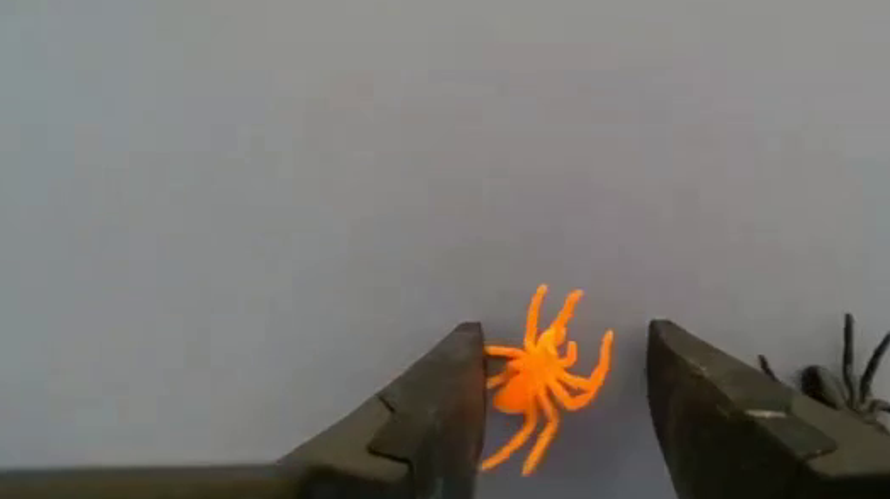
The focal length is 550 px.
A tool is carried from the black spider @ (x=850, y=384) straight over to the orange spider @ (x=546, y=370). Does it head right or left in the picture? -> Left.
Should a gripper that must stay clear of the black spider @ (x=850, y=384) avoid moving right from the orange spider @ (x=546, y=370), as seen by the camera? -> Yes.
